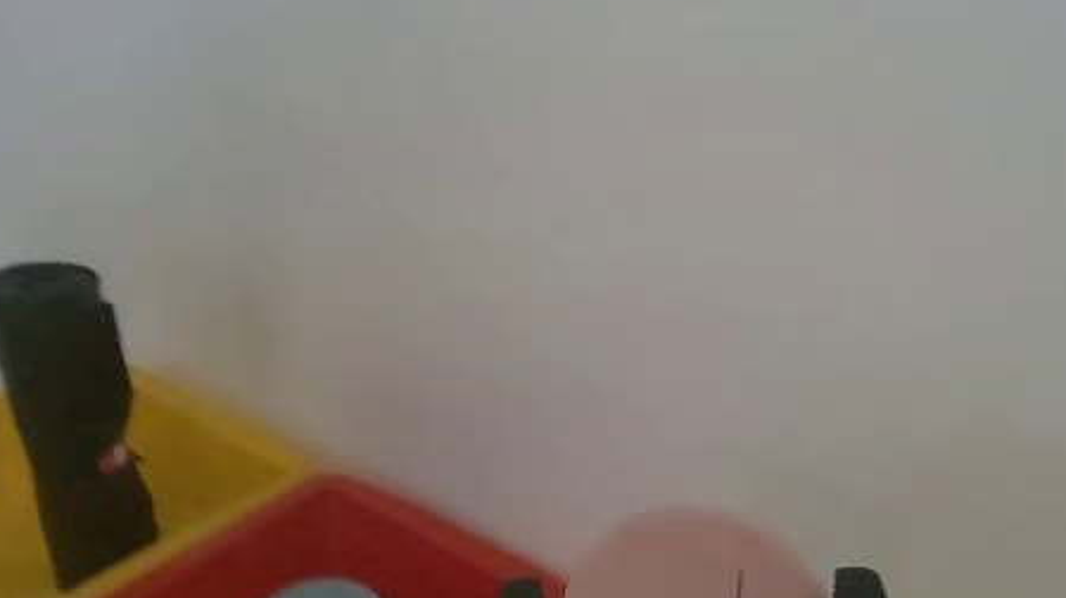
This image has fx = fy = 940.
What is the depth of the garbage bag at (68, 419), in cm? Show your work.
Actual span ~ 5.1 cm
Opposite edges: (16, 433), (131, 404)
Apparent span = sqrt((131 - 16)**2 + (433 - 404)**2) = 119 px
Distance from the camera = focal length * actual span / apparent span = 940 * 5.1 / 119 = 40.3 cm
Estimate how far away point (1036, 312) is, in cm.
28.9
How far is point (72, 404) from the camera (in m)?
0.406
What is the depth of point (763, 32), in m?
0.299
